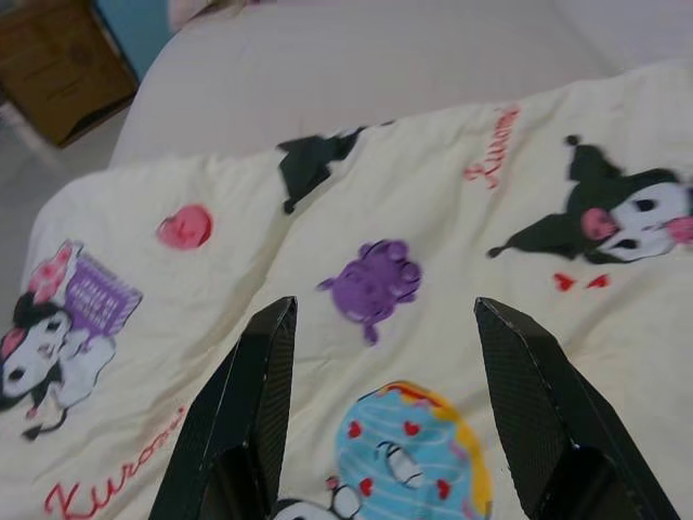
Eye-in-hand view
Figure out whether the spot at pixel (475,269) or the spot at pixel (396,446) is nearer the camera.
the spot at pixel (396,446)
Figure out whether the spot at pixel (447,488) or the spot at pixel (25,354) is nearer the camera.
the spot at pixel (447,488)
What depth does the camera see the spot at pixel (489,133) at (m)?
0.567 m
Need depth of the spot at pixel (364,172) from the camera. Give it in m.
0.583 m
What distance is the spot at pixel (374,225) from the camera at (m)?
0.540 m
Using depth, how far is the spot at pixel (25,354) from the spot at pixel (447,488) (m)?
0.522 m
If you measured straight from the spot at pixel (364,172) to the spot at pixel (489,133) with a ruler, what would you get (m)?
0.169 m
